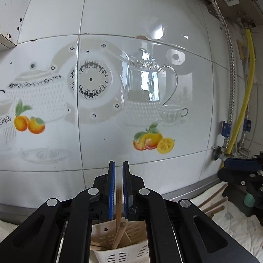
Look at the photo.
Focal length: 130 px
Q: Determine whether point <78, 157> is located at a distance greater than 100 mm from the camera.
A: Yes
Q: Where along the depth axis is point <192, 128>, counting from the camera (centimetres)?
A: Roughly 30.2 cm.
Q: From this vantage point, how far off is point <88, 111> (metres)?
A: Somewhere near 0.214 m.
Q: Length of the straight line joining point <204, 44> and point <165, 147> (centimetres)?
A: 29.9 cm
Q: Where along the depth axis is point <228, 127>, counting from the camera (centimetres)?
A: Point <228, 127> sits about 30.9 cm away.
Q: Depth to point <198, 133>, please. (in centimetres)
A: Estimated at 31.3 cm.
